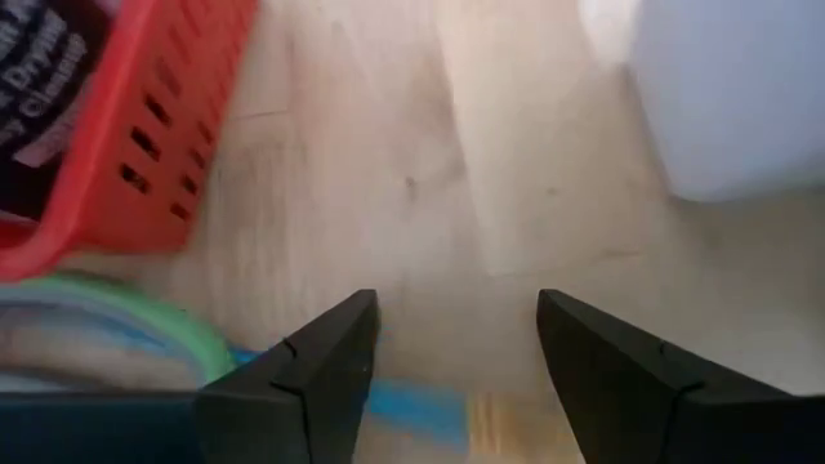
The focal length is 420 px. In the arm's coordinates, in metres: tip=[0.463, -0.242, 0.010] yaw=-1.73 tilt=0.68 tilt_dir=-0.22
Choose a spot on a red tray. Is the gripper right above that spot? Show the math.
Red tray: pixel (178, 63)
Where the gripper would land: (454, 305)
Offset right in the image: about -0.062 m
Offset up in the image: about 0.043 m
Image right, in the arm's axes = (cos(yaw), sin(yaw)) = (cos(-1.73), sin(-1.73)) = (-0.159, -0.987)
Image up, in the arm's axes = (-sin(yaw), cos(yaw)) = (0.987, -0.159)
Move = offset right * image right + offset up * image up = -0.062 * (-0.159, -0.987) + 0.043 * (0.987, -0.159) = (0.052, 0.054) m
New position = tip + move = (0.463, -0.242) + (0.052, 0.054) = (0.515, -0.188) m
Length of the move = sqrt(0.052^2 + 0.054^2) = 0.075 m
Lined up (within 0.02 m)? 0.075 >= 0.02, so no
